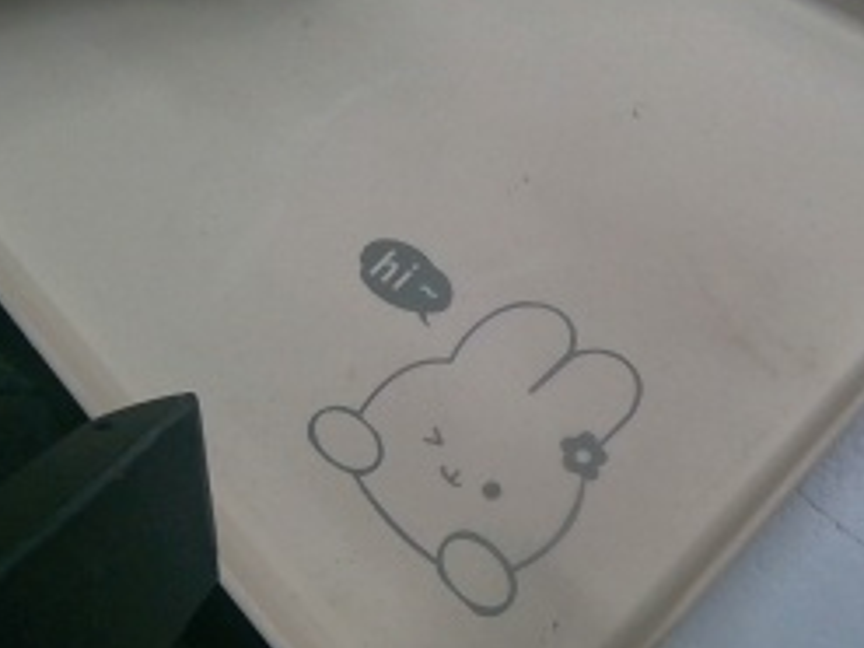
(1) Can you tell whether the printed drawing at (470,450) is broader than 5 in? (Y/N)
Solution: N
